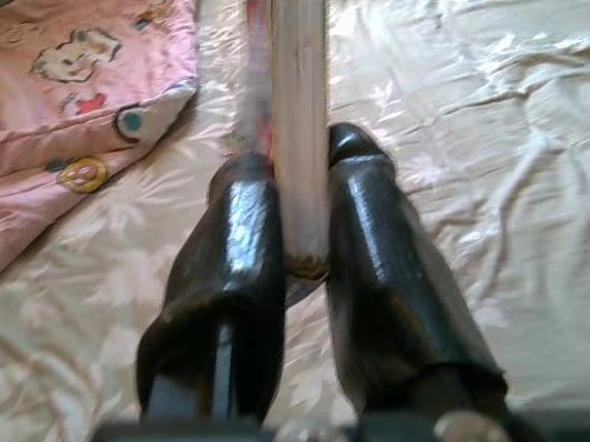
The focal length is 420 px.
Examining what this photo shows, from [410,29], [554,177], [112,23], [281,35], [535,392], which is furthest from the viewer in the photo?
[112,23]

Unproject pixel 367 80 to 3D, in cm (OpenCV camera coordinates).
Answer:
(12.5, -24.4, 70.4)

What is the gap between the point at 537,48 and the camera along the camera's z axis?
692 mm

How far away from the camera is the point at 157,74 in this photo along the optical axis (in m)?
0.749

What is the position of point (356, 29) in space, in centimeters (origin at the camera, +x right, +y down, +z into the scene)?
(12.2, -38.6, 81.0)

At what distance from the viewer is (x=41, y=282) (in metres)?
0.513

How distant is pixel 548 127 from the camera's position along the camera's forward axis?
0.580 m

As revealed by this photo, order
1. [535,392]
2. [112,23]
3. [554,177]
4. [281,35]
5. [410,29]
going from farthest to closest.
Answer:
[112,23], [410,29], [554,177], [535,392], [281,35]

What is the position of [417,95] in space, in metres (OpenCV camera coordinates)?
(0.198, -0.204, 0.662)

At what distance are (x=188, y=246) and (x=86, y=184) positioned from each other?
0.600 meters

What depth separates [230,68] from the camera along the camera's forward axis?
785 mm

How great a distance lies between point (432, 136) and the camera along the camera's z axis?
59.9 centimetres

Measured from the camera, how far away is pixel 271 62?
0.240ft

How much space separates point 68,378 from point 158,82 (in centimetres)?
51.4

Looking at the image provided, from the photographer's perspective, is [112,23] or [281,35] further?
[112,23]

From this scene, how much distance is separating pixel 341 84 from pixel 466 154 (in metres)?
0.255

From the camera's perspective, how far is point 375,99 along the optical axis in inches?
26.35

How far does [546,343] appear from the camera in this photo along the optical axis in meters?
0.400

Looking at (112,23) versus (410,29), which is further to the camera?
(112,23)

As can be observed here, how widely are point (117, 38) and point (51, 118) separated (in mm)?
277

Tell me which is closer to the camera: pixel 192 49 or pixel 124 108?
pixel 124 108

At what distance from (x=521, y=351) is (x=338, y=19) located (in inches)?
28.18

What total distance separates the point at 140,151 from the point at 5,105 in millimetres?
326
